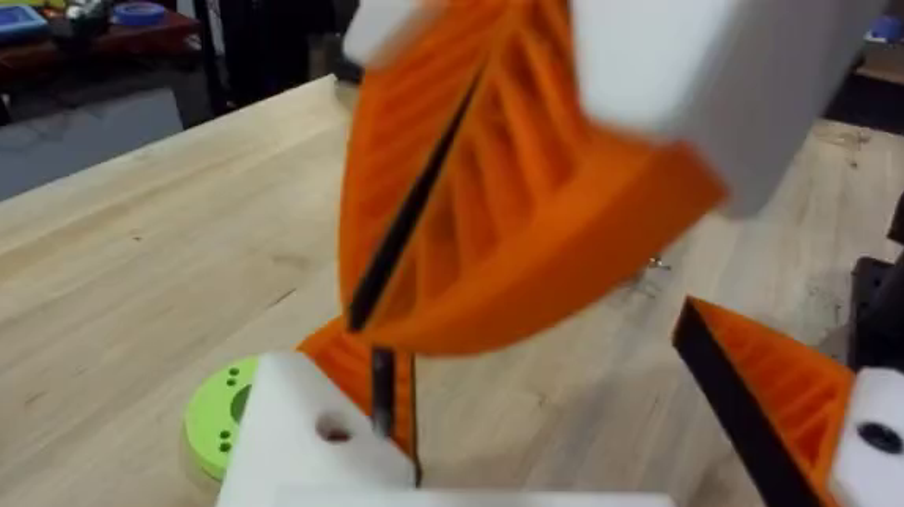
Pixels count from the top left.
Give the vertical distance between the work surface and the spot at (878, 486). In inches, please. The spot at (878, 486) is 8.5 in above the work surface.
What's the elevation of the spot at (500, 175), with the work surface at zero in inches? Measured up from the work surface, the spot at (500, 175) is at 9.8 in.
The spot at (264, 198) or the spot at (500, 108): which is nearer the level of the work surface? The one that's lower is the spot at (264, 198).
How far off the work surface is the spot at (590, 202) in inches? Measured up from the work surface, the spot at (590, 202) is at 9.9 in.
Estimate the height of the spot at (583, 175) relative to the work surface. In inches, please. The spot at (583, 175) is 10.0 in above the work surface.
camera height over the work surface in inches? The lens's height over the work surface is 11.3 in.
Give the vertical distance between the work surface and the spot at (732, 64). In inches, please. Relative to the work surface, the height of the spot at (732, 64) is 10.6 in.
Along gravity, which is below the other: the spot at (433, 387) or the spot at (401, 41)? Of the spot at (433, 387) and the spot at (401, 41), the spot at (433, 387) is lower.
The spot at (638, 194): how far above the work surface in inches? Relative to the work surface, the height of the spot at (638, 194) is 10.0 in.
